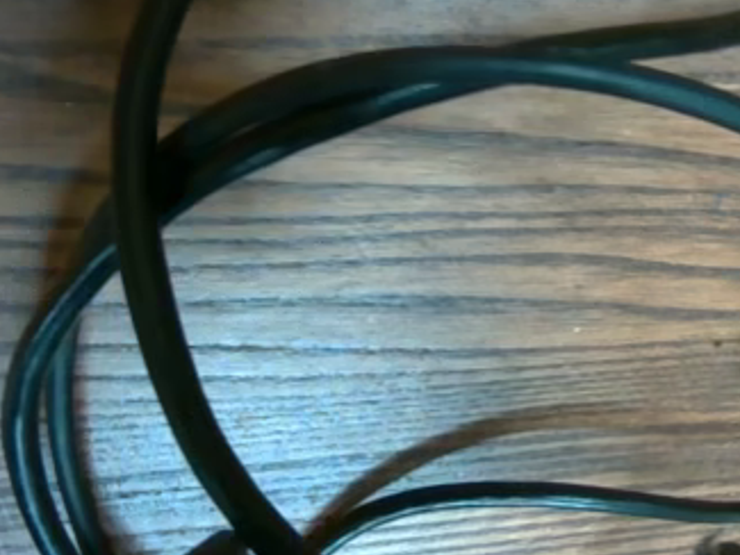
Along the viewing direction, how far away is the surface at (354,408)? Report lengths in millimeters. Around 143 mm.
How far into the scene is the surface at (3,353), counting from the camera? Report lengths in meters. Roughly 0.130 m from the viewpoint.
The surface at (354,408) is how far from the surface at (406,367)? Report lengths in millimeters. About 13 mm apart.
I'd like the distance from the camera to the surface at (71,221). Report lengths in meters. 0.122 m from the camera.
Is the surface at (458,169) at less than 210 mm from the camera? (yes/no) Yes
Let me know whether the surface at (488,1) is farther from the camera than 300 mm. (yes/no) No
